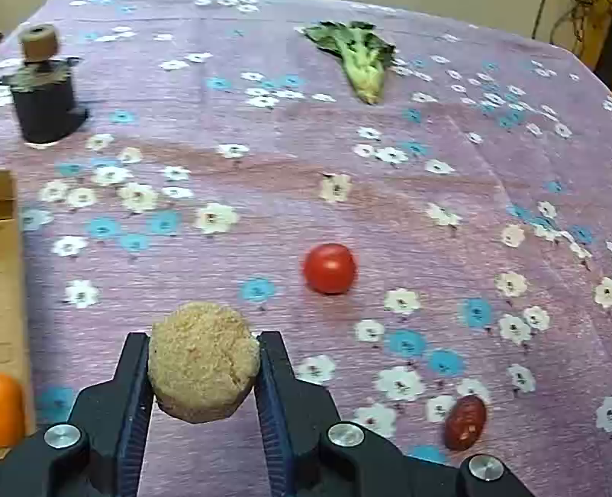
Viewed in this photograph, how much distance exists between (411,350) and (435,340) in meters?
0.018

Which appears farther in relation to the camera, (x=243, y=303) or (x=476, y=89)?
(x=476, y=89)

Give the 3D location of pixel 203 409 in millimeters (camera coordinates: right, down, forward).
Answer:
(-22, 36, 99)

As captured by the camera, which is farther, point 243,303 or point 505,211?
point 505,211

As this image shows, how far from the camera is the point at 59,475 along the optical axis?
6.7 centimetres

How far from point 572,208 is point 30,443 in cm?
45.0

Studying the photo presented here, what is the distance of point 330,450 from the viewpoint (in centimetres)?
8.1

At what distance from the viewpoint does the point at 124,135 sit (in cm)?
35.6

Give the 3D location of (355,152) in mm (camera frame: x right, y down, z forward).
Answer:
(44, -80, 392)

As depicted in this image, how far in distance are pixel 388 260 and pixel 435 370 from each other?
81mm

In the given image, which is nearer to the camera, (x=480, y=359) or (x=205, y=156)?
(x=480, y=359)

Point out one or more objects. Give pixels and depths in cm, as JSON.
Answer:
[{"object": "counter", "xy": [378, 182], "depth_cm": 34.0}, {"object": "crumbly cake", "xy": [200, 362], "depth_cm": 10.0}]

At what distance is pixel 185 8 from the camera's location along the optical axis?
57.8 centimetres

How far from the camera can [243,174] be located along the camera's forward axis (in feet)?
1.122

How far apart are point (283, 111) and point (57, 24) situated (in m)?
0.360

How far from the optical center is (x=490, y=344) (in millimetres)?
279

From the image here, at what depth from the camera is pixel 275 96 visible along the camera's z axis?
436mm

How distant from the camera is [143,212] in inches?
12.07
